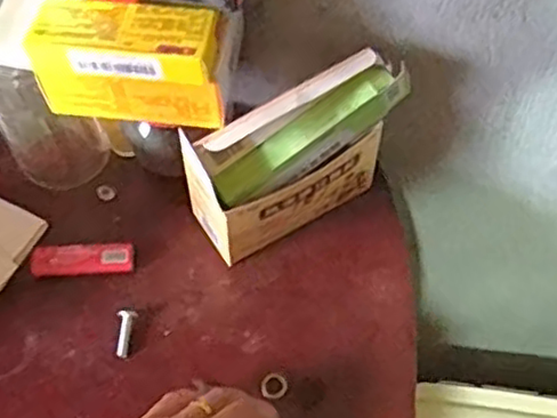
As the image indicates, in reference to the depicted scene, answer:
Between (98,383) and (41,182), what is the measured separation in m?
0.185

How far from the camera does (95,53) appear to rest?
43.7cm

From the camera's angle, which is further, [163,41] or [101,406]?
[101,406]

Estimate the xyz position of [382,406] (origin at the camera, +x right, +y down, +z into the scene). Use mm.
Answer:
(75, 142, 518)

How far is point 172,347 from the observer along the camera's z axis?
1.779 feet

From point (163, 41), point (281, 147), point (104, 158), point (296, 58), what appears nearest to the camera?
point (163, 41)

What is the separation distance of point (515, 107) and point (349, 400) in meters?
0.266

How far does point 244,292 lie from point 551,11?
0.302m

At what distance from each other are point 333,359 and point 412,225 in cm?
25.2

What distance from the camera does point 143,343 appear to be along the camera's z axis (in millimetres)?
542

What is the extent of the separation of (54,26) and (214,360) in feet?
0.845

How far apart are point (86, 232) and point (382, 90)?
10.57 inches

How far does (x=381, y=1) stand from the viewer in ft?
1.643

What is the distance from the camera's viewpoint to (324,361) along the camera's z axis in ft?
1.773

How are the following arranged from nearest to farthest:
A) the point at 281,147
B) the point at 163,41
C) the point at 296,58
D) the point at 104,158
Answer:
the point at 163,41 < the point at 281,147 < the point at 296,58 < the point at 104,158

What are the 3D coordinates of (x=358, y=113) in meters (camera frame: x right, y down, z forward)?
(0.056, -0.067, 0.506)

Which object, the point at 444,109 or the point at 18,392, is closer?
the point at 18,392

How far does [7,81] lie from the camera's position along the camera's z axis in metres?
0.511

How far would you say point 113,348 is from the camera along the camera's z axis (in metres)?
0.537

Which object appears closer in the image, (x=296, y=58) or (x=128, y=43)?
(x=128, y=43)

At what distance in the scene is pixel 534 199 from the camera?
0.687m

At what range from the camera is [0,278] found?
1.835 feet

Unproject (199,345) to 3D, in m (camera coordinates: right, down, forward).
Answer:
(-0.059, 0.102, 0.543)
